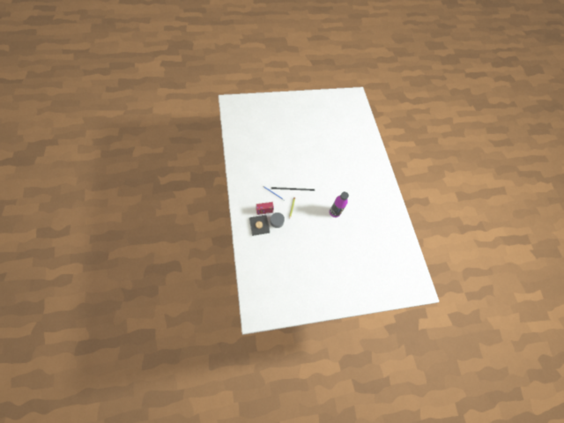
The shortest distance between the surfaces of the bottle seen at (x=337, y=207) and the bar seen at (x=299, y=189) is 4 inches.
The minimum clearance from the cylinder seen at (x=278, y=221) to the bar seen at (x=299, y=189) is 4 inches.
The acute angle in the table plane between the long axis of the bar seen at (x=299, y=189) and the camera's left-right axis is 0°.
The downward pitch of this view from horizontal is 65°.
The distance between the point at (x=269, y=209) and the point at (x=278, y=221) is 2 inches.
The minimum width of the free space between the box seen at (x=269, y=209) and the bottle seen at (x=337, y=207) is 9 inches.
